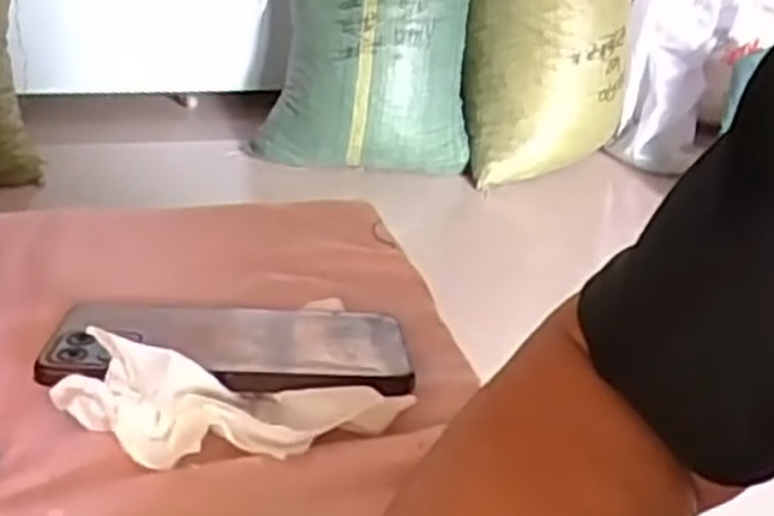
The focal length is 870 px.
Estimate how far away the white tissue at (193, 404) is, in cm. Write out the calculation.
Edge pixels: (87, 329), (415, 400)
Physical span across the view: about 13.4 cm
Span in the image = sqrt((415 - 87)^2 + (400 - 329)^2) = 336 px
Distance from the camera = focal length * physical span / span in the image = 870 * 13.4 / 336 = 34.7 cm
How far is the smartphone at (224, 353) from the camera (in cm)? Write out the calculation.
Edge pixels: (47, 344), (408, 353)
Physical span across the view: about 16.7 cm
Span in the image = sqrt((408 - 47)^2 + (353 - 344)^2) = 361 px
Distance from the camera = focal length * physical span / span in the image = 870 * 16.7 / 361 = 40.2 cm
